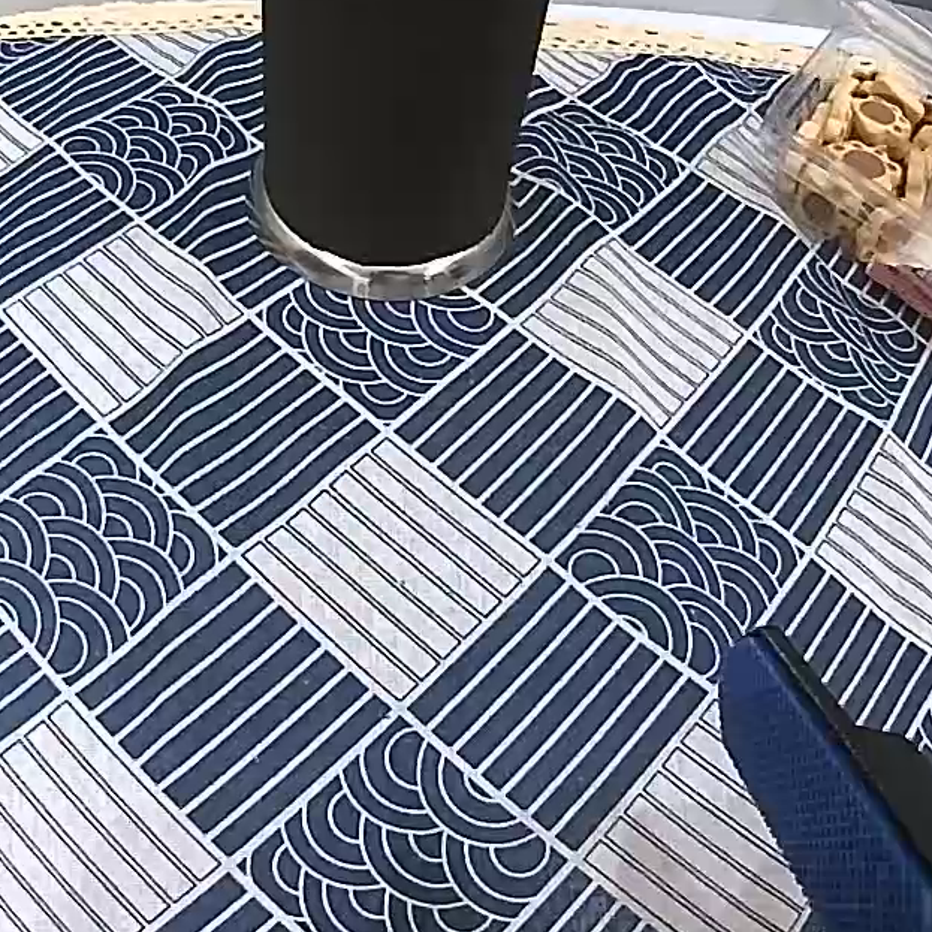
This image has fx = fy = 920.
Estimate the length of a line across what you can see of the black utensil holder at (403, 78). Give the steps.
Physical size ≈ 9.6 cm
Edges: (263, 77), (525, 98)
Size in the image = √((525 - 263)² + (98 - 77)²) = 263 px
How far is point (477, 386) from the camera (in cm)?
34.9
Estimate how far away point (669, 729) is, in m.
0.27
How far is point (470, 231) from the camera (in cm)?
36.8
